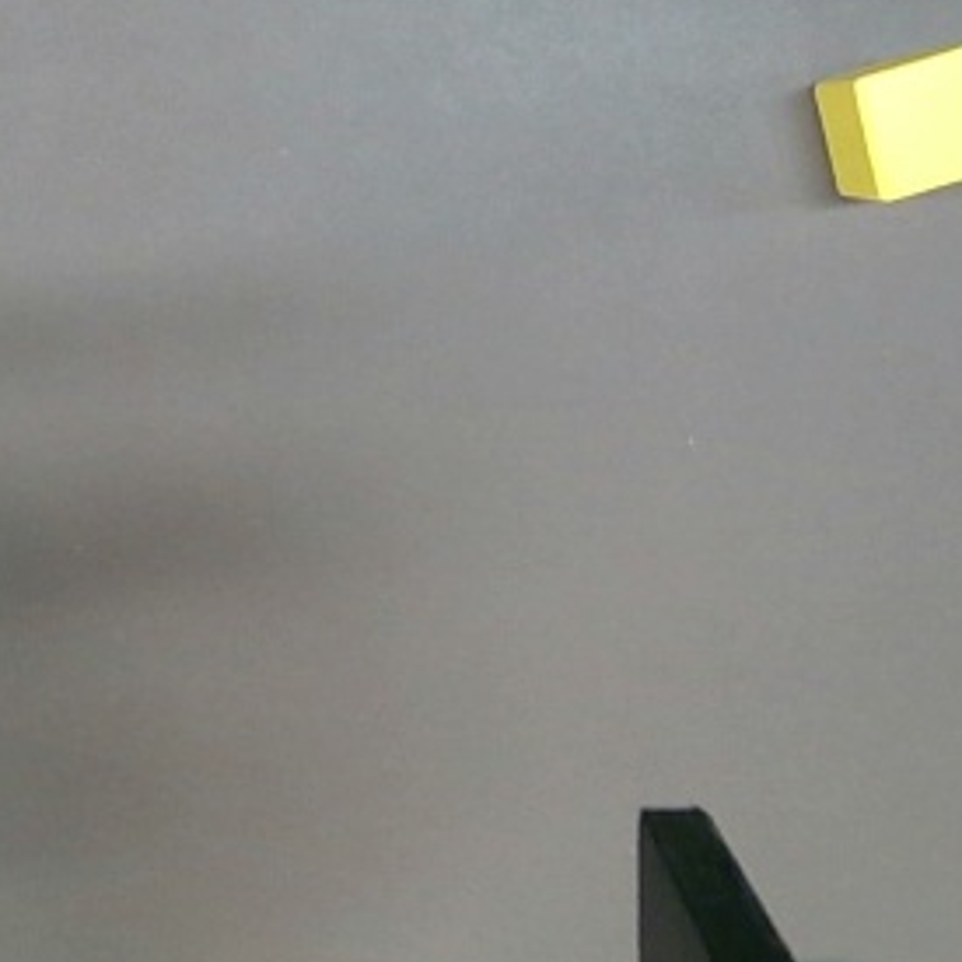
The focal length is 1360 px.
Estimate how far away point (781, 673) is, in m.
0.59
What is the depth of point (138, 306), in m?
0.58
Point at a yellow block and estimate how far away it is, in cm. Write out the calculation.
Pixel: (904, 120)
Endpoints: (894, 64), (927, 189)
Span in the image = sqrt((927 - 894)^2 + (189 - 64)^2) = 129 px
Real span ≈ 5.0 cm
Depth = focal length * real span / span in the image = 1360 * 5.0 / 129 = 52.7 cm
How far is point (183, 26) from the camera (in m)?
0.56
